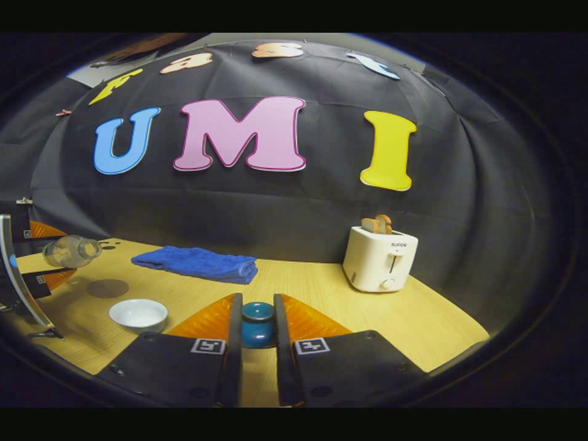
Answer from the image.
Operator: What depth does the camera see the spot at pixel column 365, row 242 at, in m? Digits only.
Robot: 0.393
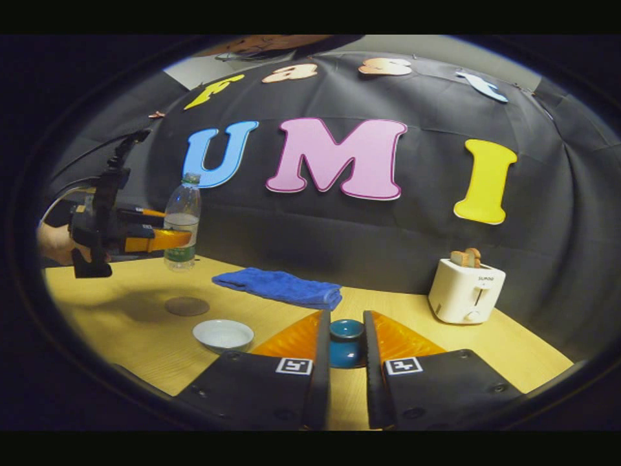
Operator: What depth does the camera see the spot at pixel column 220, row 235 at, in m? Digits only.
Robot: 0.658
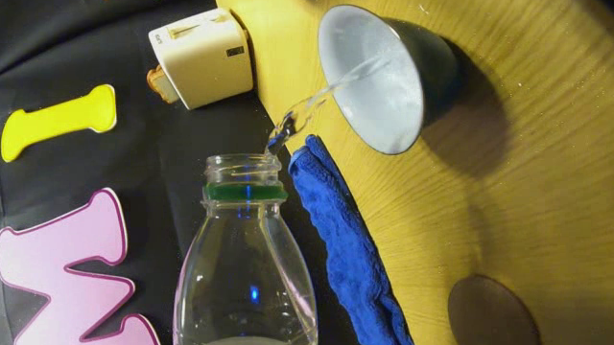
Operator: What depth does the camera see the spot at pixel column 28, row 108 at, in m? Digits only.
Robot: 0.512
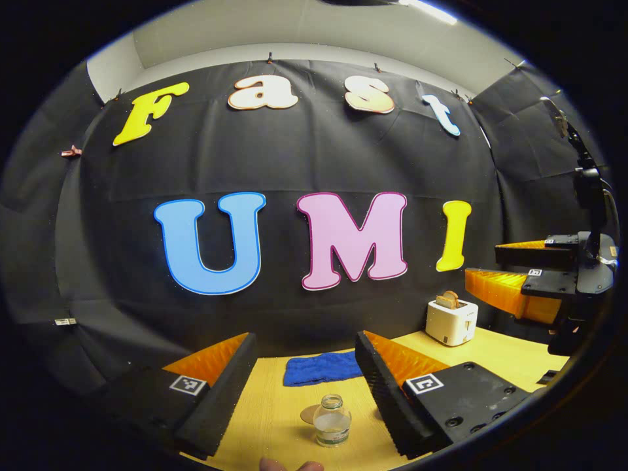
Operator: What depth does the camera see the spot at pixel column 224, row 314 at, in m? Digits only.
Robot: 0.558
